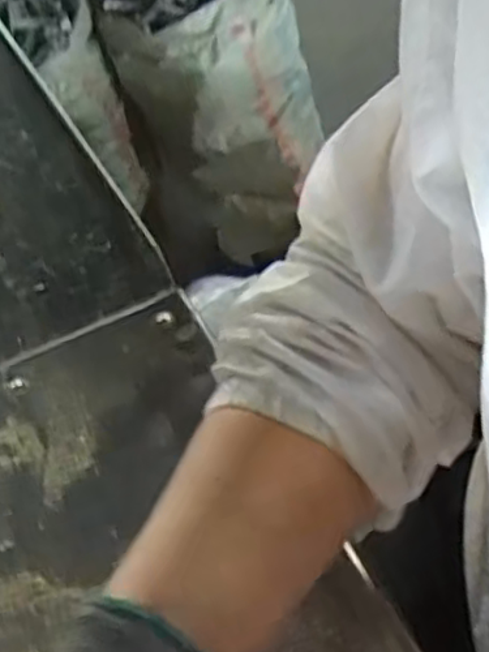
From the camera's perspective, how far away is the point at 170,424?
443mm

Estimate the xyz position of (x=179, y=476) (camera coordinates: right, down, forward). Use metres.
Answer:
(-0.025, 0.057, 0.301)

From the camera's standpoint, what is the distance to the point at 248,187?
4.462 ft

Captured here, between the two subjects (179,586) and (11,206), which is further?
(11,206)

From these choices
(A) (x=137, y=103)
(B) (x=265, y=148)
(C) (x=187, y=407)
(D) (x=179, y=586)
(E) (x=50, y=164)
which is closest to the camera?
(D) (x=179, y=586)

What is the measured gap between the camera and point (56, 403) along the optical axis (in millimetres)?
455

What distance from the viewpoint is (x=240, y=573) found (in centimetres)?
27.5

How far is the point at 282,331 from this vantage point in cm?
31.1

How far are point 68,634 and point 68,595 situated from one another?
0.020 metres

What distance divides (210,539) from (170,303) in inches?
9.50

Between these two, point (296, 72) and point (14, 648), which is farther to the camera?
point (296, 72)

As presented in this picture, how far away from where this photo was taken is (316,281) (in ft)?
1.060

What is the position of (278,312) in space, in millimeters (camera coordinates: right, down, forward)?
(14, -6, 321)

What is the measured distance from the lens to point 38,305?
1.685 feet

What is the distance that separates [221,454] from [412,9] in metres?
0.168

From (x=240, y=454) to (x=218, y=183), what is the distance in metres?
1.081

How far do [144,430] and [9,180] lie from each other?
255mm

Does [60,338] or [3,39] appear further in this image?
[3,39]

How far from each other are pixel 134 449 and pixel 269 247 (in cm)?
99.9

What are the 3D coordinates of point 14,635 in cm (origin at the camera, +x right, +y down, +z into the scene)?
(-10.6, 14.3, 37.0)

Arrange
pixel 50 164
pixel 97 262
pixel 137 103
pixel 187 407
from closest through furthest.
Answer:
pixel 187 407, pixel 97 262, pixel 50 164, pixel 137 103

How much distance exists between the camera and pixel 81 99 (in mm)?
1192

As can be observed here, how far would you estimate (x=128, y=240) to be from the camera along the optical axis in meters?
0.538
